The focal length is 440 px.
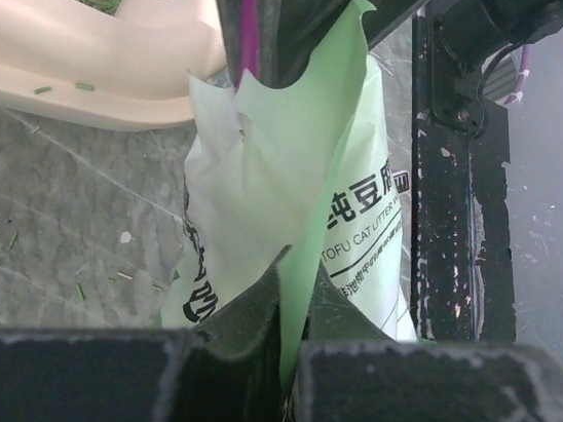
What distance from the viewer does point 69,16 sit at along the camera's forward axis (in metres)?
0.19

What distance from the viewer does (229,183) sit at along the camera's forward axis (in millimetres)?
167

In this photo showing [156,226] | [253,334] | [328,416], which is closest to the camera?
[328,416]

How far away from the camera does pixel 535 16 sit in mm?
348

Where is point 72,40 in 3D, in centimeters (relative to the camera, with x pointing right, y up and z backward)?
(-8.8, 7.2, -19.3)

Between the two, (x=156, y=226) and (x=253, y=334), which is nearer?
(x=253, y=334)

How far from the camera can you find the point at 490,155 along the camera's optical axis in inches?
17.09

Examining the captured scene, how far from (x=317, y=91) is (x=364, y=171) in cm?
3.5

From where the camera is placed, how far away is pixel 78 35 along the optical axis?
19.3cm

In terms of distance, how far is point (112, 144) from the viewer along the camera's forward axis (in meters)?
0.29

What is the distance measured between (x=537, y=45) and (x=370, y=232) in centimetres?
50.4

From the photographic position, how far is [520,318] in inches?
15.73

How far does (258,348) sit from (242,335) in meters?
0.01

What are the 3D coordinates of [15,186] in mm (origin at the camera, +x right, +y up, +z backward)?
(-151, 14, -265)

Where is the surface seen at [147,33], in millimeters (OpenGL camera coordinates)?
(-61, 81, -207)

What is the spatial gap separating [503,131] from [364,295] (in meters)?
0.37

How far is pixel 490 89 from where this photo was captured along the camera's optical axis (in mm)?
456

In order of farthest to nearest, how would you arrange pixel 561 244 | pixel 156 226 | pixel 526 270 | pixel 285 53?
pixel 561 244 → pixel 526 270 → pixel 156 226 → pixel 285 53

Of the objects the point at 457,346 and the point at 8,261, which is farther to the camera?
the point at 8,261

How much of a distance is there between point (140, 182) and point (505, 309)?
33.3cm

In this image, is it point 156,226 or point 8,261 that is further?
point 156,226

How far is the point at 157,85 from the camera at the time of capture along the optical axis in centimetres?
21.6

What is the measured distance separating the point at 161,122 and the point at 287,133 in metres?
0.10
